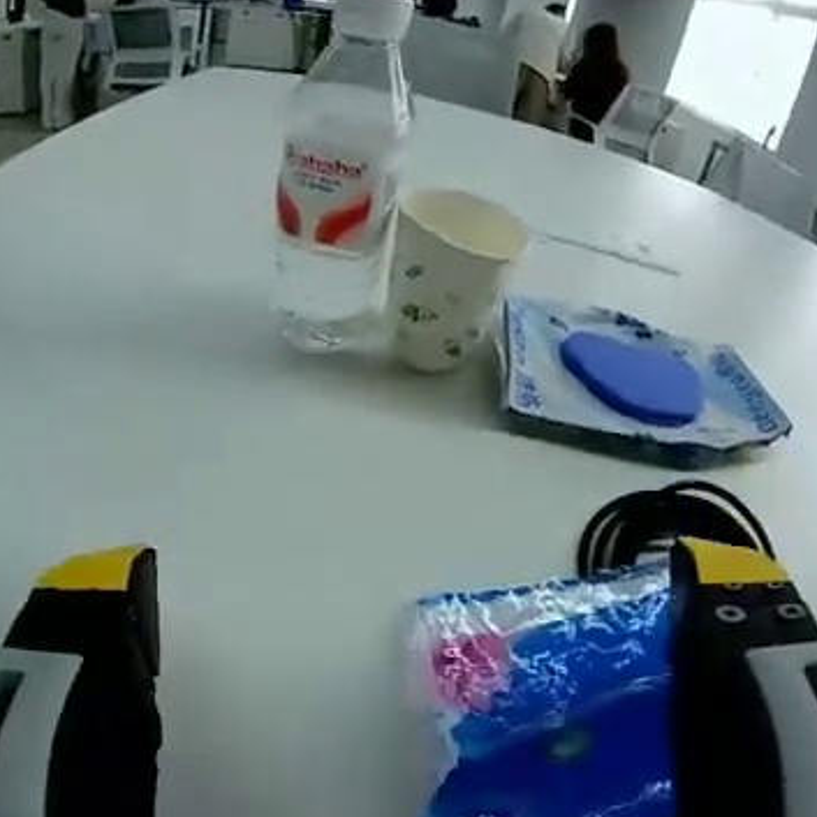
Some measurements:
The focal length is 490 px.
[request] relative to the flat blue-and-white packet, is the blue tissue pack down or up in the photo
[reply] down
[request] The paper cup: which way does the flat blue-and-white packet have to move to get there, right or left?
[reply] left
[request] the spot where the paper cup seen at x=452, y=276 is: what camera-relative move (left/right, up/down, forward/back) gets the blue tissue pack seen at x=549, y=725 there? I need it in centimetres. Round it.
[reply] left 2 / up 14 / forward 11
[request] versus the blue tissue pack, is the flat blue-and-white packet farther or closer in camera depth?
[reply] farther
[request] Is the width of the paper cup smaller than 3.8 cm?
[reply] nope
